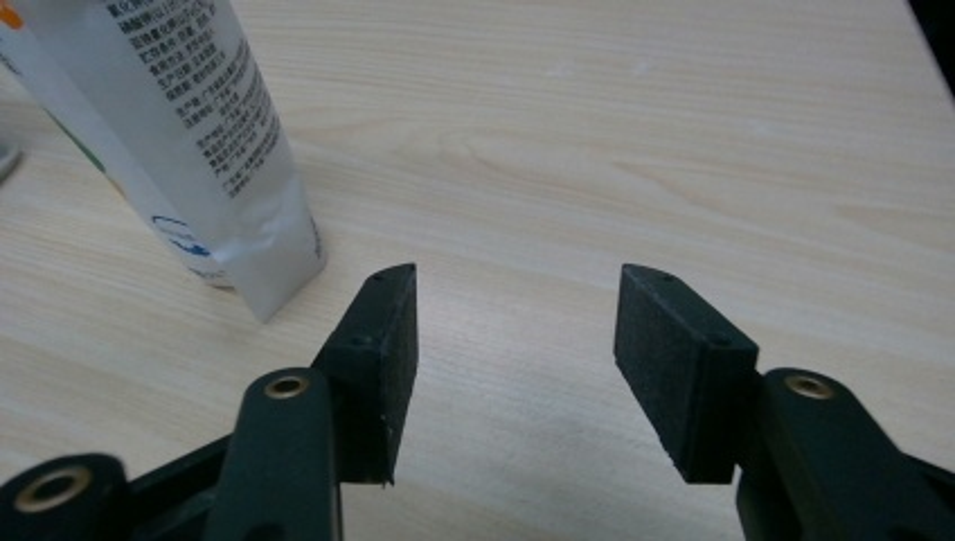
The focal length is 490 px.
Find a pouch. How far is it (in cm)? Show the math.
Pixel: (192, 136)
Endpoints: (111, 181), (251, 54)
Span in the image = √((251 - 111)² + (181 - 54)²) = 189 px
Physical span ≈ 5.0 cm
Distance = focal length × physical span / span in the image = 490 × 5.0 / 189 = 13.0 cm
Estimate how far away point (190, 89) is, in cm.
11.4
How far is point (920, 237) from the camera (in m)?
0.175
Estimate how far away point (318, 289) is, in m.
0.178
